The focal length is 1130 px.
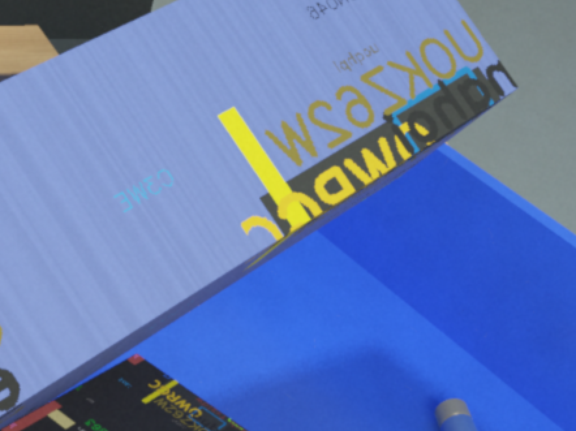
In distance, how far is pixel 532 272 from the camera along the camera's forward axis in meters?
0.448

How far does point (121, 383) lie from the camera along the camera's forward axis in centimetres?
31.9

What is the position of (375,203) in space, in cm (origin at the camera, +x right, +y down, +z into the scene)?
(3.8, -0.5, 49.2)

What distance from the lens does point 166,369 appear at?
0.421m

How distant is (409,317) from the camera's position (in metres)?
0.489

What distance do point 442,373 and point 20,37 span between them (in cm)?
24.0

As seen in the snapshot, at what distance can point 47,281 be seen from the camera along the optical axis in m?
0.261

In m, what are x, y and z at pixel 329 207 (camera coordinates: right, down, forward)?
(0.011, -0.002, 0.299)

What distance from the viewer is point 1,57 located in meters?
0.492

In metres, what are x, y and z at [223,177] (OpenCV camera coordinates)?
(-0.016, -0.010, 0.289)

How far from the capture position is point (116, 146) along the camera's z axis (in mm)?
280

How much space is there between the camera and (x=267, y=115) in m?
0.301

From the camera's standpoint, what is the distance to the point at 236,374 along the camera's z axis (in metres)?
0.430
